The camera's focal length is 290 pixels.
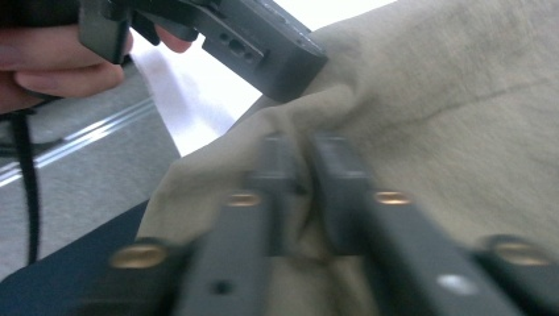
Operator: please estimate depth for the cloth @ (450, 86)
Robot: About 11 cm
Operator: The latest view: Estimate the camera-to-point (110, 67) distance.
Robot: About 15 cm
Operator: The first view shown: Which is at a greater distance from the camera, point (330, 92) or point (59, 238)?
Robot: Point (59, 238)
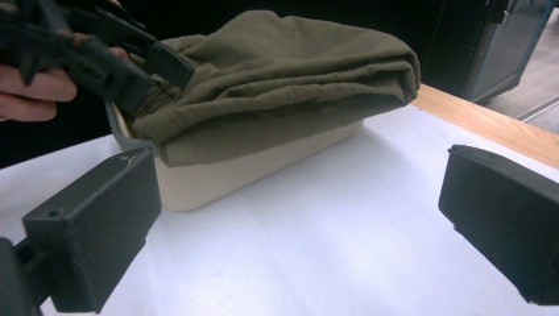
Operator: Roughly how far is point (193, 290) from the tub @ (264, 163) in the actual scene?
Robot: About 12 cm
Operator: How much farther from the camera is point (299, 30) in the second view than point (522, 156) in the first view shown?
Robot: 27 cm
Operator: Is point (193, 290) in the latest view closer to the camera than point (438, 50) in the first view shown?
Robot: No
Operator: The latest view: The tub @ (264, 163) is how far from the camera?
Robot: About 28 cm
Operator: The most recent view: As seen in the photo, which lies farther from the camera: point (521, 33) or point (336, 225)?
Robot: Point (521, 33)
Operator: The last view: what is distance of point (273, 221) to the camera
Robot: About 25 cm
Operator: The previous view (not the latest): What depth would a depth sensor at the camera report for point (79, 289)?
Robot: About 20 cm
